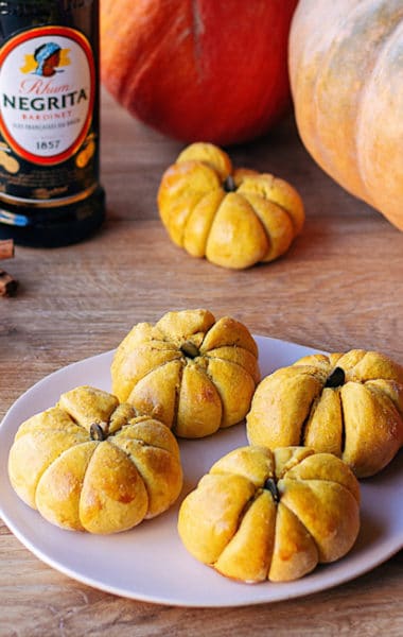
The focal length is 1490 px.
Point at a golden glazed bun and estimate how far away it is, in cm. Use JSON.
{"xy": [272, 514], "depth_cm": 66.9}
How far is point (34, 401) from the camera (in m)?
0.79
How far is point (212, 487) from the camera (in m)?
0.68
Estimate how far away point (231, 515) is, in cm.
67.2
